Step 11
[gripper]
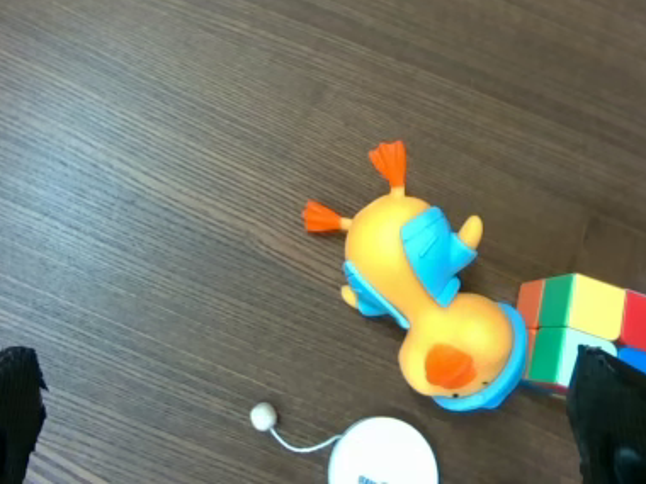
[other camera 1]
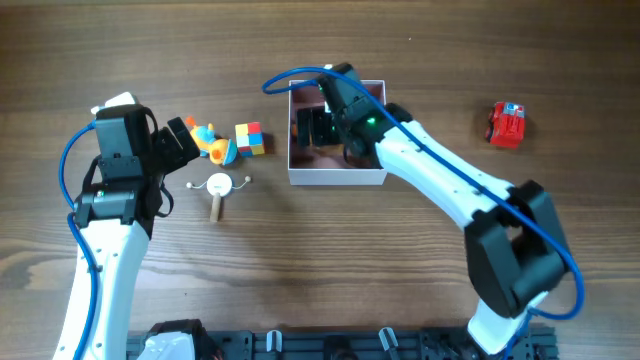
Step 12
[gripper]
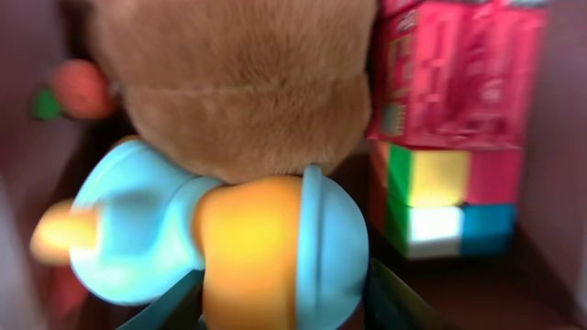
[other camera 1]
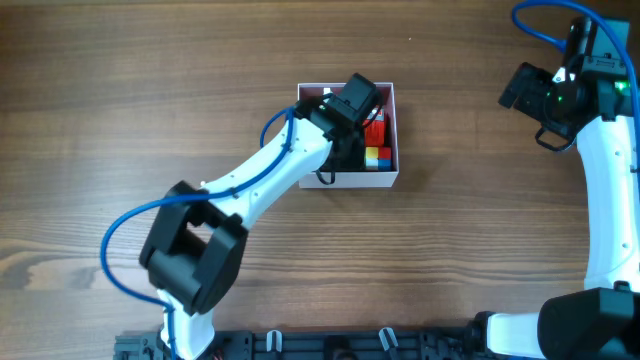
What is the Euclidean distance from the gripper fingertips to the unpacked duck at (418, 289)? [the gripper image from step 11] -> It's 15 cm.
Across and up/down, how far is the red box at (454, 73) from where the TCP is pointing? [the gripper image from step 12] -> You'd go 5 cm right and 6 cm up.
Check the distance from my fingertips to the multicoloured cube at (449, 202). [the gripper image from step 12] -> 7 cm away.
